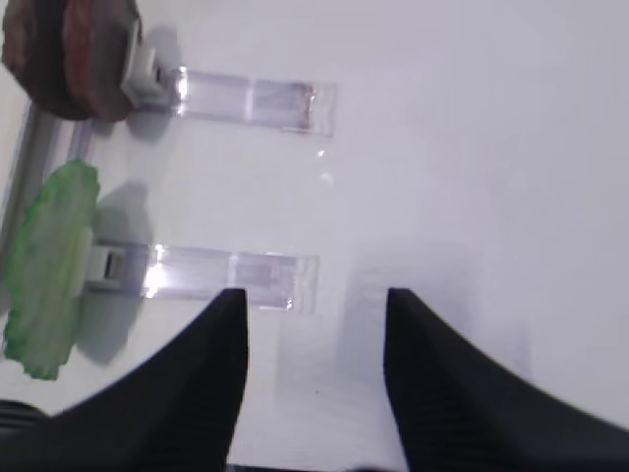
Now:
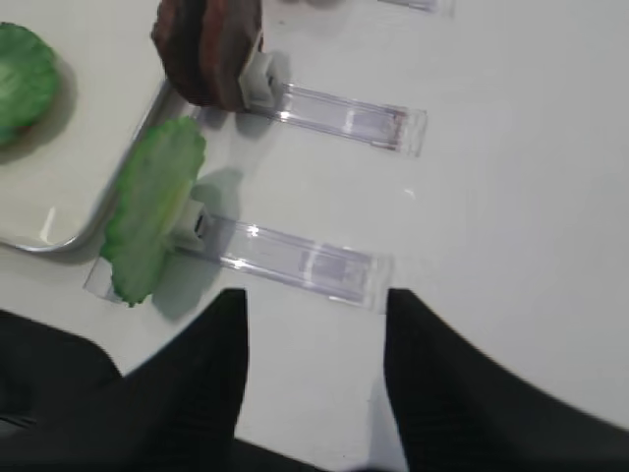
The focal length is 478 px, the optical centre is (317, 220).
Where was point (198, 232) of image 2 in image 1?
[109, 275]
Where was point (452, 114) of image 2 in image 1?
[362, 86]
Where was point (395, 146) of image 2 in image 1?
[307, 129]
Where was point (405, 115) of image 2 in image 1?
[313, 91]
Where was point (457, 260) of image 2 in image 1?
[381, 248]
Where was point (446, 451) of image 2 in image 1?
on the gripper
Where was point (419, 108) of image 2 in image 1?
[326, 81]
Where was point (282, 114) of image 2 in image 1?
[178, 108]
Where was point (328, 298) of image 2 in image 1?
[258, 308]
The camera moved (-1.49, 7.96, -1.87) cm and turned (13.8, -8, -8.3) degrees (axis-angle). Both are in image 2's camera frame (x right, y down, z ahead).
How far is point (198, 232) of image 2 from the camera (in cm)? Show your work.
Same point in image 1: (109, 275)
Lens distortion: small
Without the rotation = (109, 275) rotated by (-13.8, 8, 8.3) degrees = (162, 364)
Shift in y = 364 - 232 = 132 px
Pixels from centre = 364 - 220 = 144 px
Depth = (focal length * move down - pixels from centre * move ahead) / shift = (478 * 7.96 - 144 * (-1.87)) / 132 = (3804.88 - (-269.28)) / 132 = 4074.16 / 132 = 30.9 cm
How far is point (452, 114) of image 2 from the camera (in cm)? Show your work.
Same point in image 1: (362, 86)
Lens distortion: small
Without the rotation = (362, 86) rotated by (-13.8, 8, 8.3) degrees = (439, 215)
Shift in y = 215 - 114 = 101 px
Pixels from centre = 215 - 220 = -5 px
Depth = (focal length * move down - pixels from centre * move ahead) / shift = (478 * 7.96 - (-5) * (-1.87)) / 101 = (3804.88 - 9.35) / 101 = 3795.53 / 101 = 37.6 cm
